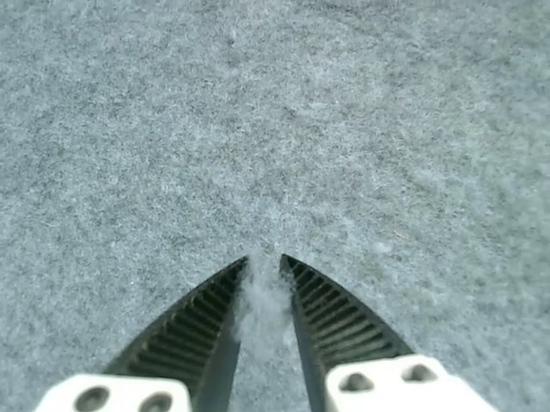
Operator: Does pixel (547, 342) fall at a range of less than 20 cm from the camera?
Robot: Yes
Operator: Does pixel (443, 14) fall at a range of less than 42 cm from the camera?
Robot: Yes
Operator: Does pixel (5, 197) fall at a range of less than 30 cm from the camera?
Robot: Yes
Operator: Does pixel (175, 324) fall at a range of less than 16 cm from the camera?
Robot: Yes
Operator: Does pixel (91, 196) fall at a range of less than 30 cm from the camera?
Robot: Yes
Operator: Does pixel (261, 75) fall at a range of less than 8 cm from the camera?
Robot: No
